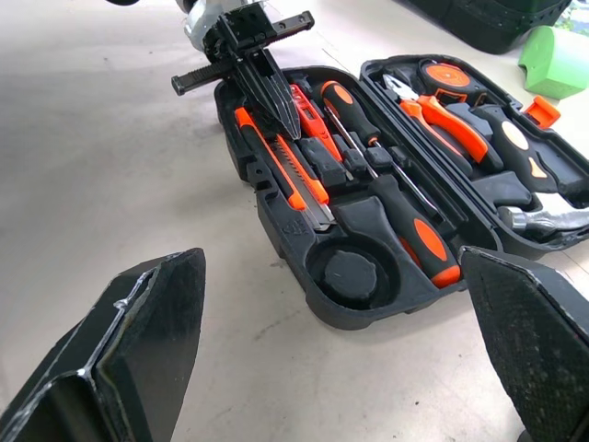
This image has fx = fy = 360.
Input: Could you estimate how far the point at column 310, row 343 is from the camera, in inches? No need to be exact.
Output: 8 in
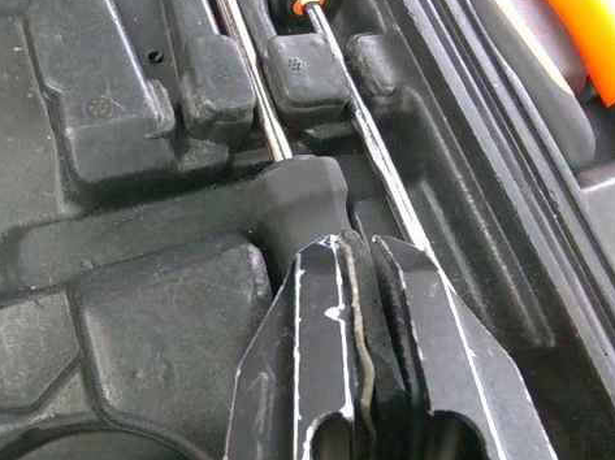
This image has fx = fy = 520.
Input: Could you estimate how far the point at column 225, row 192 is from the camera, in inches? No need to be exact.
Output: 5 in
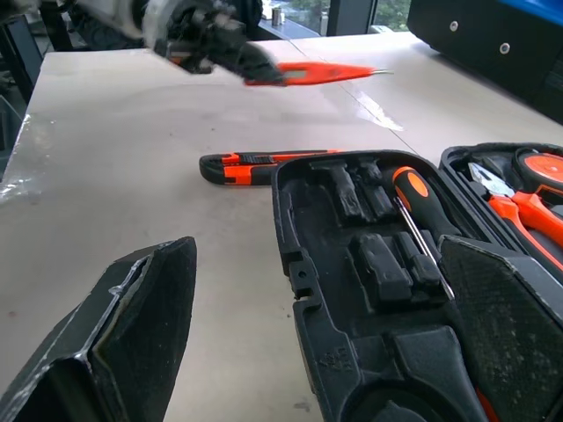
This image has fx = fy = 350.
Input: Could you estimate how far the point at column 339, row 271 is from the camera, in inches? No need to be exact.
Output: 9 in
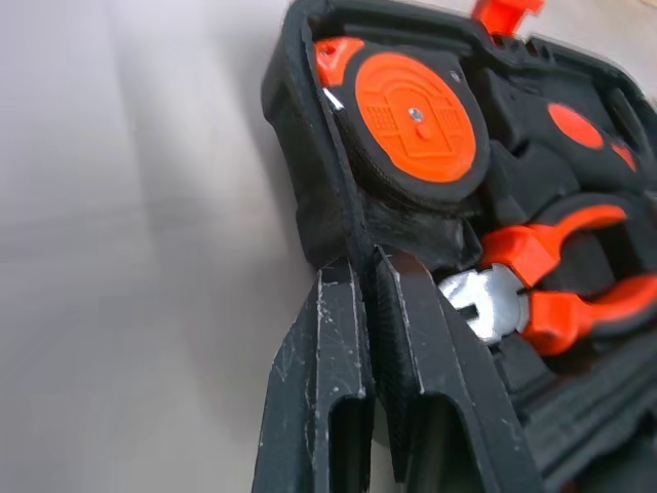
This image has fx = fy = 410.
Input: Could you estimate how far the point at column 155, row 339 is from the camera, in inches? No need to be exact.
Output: 4 in
